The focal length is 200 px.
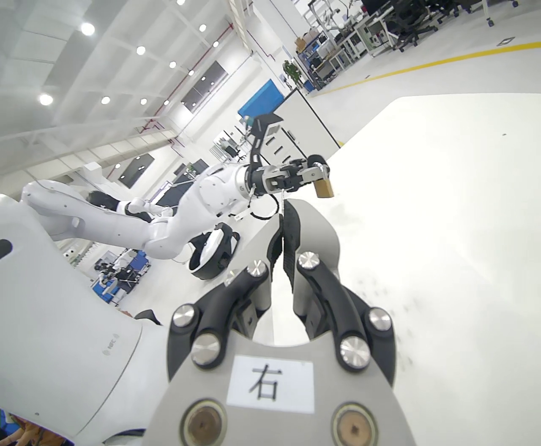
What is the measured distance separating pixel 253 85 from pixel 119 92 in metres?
3.409

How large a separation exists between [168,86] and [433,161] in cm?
689.9

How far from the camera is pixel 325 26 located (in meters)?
4.580

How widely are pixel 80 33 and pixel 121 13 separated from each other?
721 millimetres

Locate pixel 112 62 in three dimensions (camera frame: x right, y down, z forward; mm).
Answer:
(-2933, -2698, 3415)

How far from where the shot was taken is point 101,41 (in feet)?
9.479

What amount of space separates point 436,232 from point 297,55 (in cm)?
599.3

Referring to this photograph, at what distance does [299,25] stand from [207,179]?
601.0 centimetres

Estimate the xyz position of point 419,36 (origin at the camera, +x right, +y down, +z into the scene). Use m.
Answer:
(2.413, -2.907, 3.153)

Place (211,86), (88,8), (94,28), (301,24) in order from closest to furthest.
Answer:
1. (88,8)
2. (94,28)
3. (301,24)
4. (211,86)

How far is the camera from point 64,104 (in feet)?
10.519

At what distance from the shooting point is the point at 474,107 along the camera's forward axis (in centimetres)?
36.0

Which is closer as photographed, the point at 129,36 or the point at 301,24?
the point at 129,36

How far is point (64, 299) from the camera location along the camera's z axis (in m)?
0.324

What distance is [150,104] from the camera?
5450mm

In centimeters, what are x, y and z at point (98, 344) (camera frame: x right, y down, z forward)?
(-30.2, 23.0, 31.9)

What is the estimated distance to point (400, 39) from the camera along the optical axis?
10.928 feet

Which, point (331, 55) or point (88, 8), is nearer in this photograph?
point (88, 8)

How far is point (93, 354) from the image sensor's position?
305 millimetres

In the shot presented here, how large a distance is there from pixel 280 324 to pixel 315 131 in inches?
80.21

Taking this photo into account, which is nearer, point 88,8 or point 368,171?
point 368,171

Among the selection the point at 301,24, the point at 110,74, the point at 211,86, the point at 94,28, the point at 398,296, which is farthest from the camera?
the point at 211,86

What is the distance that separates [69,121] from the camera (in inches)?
139.68
